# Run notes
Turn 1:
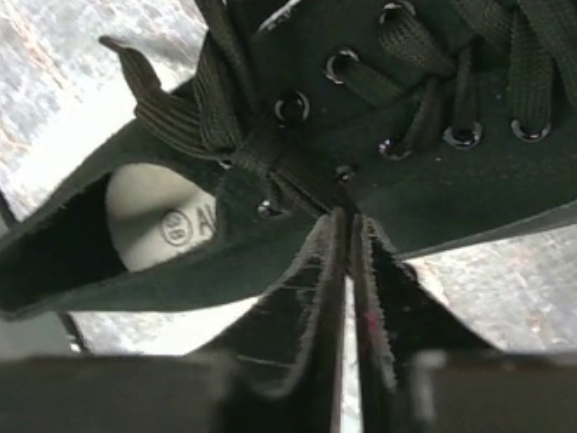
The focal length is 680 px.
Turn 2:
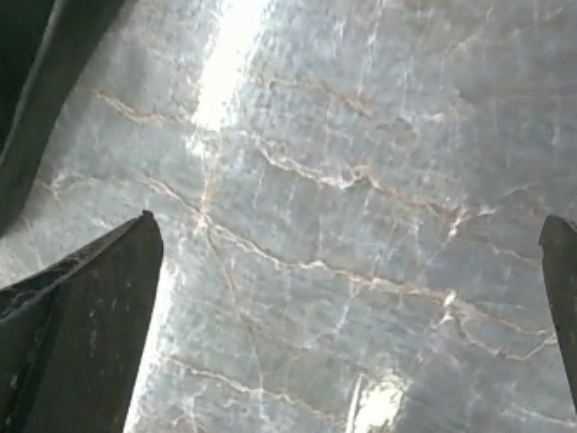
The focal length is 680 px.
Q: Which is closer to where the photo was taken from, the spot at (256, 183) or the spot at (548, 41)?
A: spot at (548, 41)
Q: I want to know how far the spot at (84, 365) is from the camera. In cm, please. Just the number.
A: 11.5
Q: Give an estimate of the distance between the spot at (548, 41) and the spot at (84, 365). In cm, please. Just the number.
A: 16.8
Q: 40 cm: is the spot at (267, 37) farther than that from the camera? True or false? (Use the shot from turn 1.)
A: False.
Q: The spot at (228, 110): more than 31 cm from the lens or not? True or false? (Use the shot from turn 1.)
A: False.
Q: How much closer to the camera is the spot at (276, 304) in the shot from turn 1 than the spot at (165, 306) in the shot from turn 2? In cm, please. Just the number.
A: 20.8
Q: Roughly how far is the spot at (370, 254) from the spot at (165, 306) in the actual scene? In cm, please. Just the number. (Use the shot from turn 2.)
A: 9.8
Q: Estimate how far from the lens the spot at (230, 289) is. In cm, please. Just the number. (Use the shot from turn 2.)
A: 29.0
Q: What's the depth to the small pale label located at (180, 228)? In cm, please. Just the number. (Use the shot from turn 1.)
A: 24.0
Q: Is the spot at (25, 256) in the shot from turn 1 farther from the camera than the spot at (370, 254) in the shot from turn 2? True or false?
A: False.
